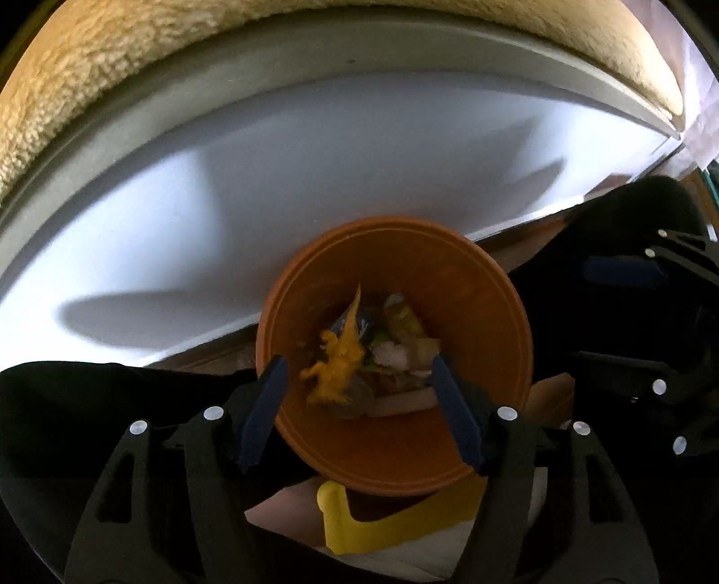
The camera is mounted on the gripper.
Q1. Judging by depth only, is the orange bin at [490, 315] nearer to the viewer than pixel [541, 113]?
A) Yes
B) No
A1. B)

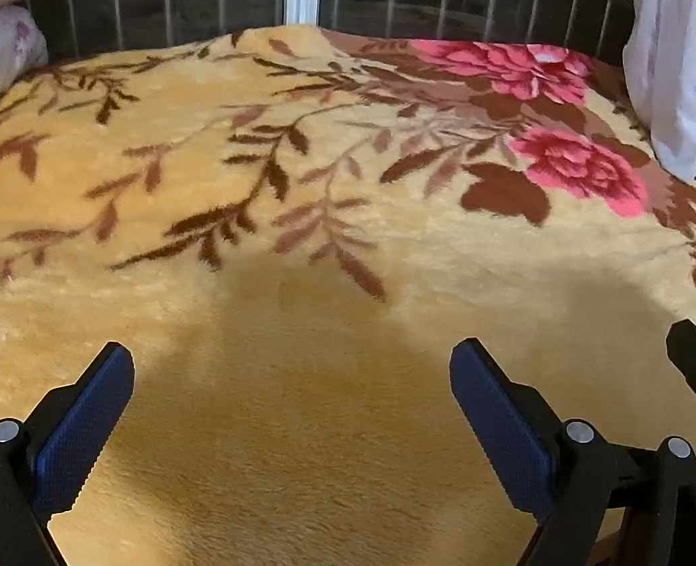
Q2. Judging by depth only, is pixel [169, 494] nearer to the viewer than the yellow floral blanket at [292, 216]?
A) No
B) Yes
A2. B)

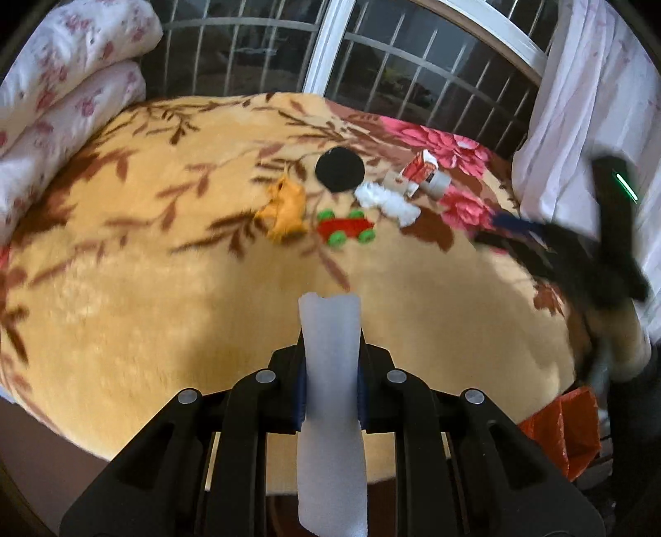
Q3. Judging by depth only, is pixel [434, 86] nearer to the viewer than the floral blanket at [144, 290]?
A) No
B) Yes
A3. A)

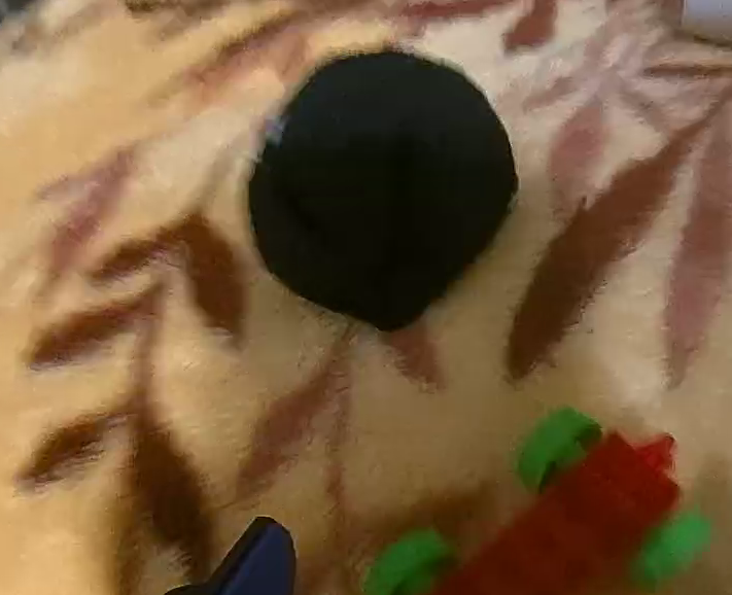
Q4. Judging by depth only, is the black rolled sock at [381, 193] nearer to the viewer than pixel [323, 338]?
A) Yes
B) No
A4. A)

